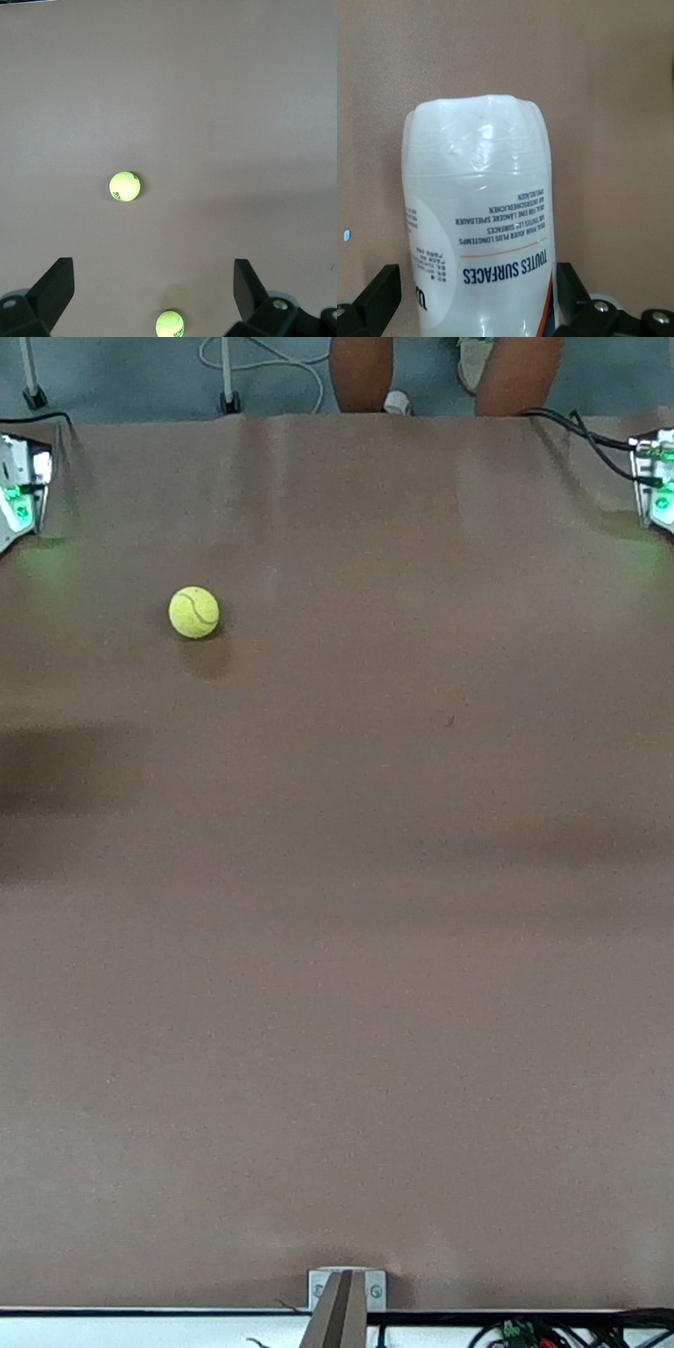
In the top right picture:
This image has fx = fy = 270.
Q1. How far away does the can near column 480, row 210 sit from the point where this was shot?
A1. 112mm.

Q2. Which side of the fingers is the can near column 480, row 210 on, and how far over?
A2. 4mm right.

